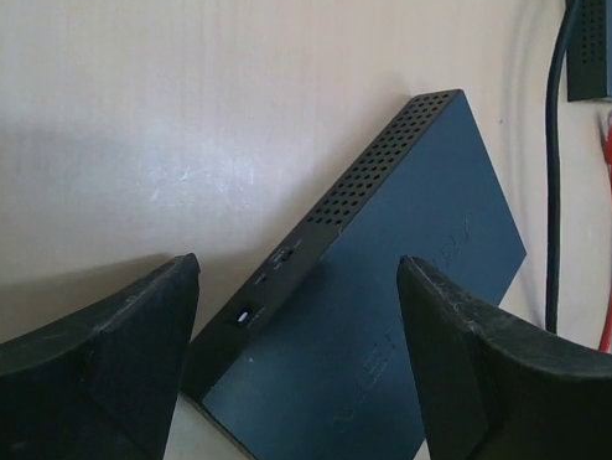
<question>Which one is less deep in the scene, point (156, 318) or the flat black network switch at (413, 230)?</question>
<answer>point (156, 318)</answer>
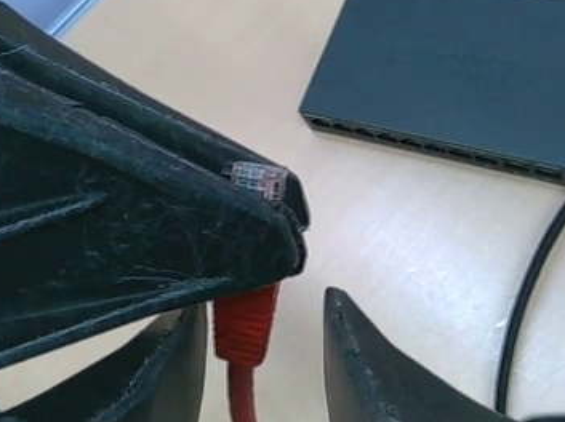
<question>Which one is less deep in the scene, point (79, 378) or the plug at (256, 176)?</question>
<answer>point (79, 378)</answer>
